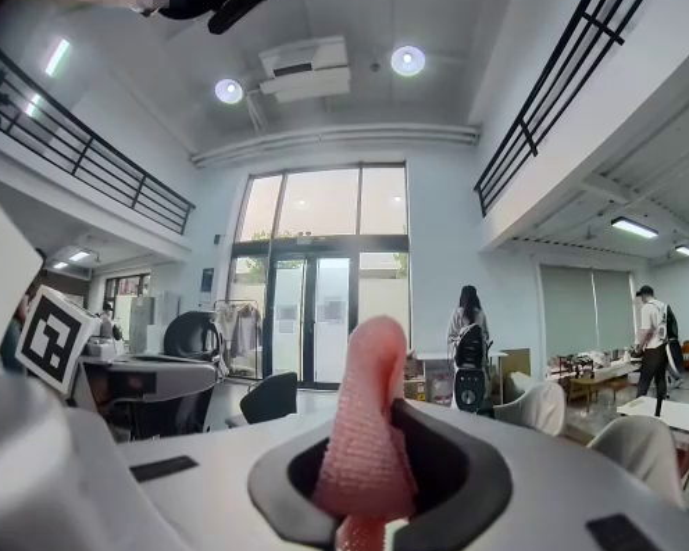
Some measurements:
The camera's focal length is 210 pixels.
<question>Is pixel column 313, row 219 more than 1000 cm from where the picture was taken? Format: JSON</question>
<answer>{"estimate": false}</answer>
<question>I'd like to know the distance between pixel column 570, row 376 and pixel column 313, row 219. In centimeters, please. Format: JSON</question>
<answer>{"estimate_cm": 572}</answer>
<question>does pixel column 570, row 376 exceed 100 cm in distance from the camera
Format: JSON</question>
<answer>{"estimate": true}</answer>
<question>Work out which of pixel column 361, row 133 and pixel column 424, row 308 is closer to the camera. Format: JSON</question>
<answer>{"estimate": "pixel column 424, row 308"}</answer>
